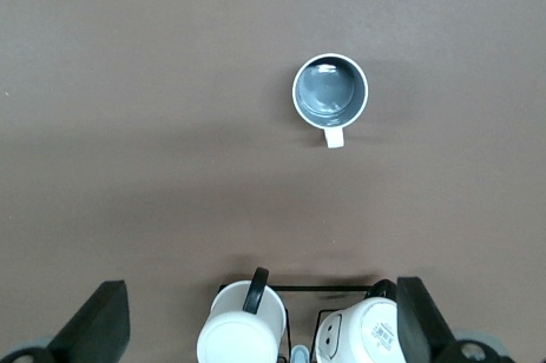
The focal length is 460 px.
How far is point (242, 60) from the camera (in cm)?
58.7
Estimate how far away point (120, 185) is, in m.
0.62
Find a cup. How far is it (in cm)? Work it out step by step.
Position in the image: (244, 328)
Edges: (208, 320), (281, 338)
Span in the image = √((281 − 208)² + (338 − 320)²) = 75 px
True span ≈ 8.2 cm
Depth = focal length × true span ÷ span in the image = 460 × 8.2 ÷ 75 = 50.3 cm
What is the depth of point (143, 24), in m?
0.58
